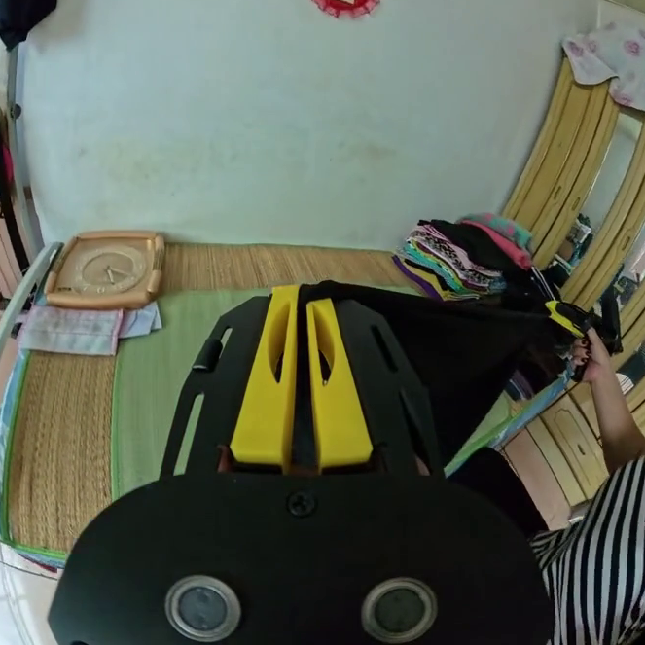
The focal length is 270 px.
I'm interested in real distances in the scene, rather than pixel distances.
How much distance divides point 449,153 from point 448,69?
0.42 metres

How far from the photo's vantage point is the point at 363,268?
50.57 inches

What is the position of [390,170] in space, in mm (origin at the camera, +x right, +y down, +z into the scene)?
(320, -680, 1105)

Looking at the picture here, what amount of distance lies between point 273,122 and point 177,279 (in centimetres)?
65.7

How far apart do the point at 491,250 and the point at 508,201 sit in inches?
27.28

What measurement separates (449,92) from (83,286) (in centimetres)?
165.1

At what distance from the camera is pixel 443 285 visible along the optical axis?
3.934 feet

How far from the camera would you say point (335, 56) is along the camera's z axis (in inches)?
26.36

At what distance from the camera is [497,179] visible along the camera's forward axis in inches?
53.80

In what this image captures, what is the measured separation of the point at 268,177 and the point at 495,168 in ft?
4.45

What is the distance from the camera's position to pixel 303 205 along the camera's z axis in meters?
1.09

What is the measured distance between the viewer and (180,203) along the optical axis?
87.8 centimetres

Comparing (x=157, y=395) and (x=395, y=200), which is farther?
(x=395, y=200)

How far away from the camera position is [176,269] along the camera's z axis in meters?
0.90

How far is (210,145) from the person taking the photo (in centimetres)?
76.7

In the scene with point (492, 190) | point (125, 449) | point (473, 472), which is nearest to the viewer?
point (125, 449)

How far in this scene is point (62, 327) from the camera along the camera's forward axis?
1.867ft

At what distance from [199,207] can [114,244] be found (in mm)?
365

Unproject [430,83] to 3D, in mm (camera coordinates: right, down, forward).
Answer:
(484, -994, 832)

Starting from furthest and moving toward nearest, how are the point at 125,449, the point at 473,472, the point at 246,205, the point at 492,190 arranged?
the point at 492,190 → the point at 246,205 → the point at 473,472 → the point at 125,449

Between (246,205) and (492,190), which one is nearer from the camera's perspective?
(246,205)

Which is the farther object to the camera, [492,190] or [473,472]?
[492,190]

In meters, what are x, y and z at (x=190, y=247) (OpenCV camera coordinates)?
(-0.535, -0.298, 0.999)
